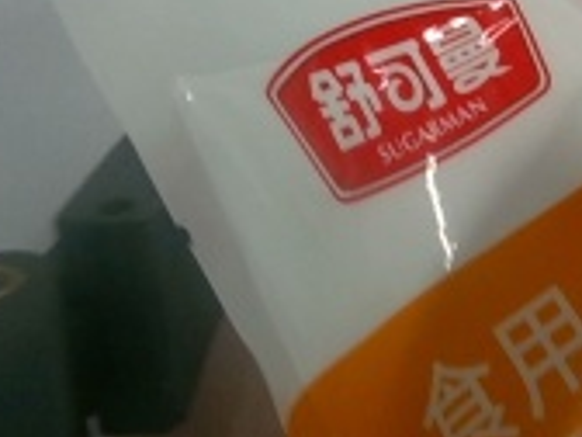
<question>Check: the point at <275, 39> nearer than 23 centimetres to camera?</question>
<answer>Yep</answer>
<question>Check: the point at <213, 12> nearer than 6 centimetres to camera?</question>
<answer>Nope</answer>
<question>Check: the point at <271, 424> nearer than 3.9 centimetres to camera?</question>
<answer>Nope</answer>
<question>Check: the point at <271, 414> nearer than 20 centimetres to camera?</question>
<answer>Yep</answer>
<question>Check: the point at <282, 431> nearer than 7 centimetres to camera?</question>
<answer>Nope</answer>
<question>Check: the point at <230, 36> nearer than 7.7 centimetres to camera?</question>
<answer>Nope</answer>
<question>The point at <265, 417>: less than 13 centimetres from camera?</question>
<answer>Yep</answer>
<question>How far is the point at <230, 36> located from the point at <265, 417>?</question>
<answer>5 centimetres</answer>
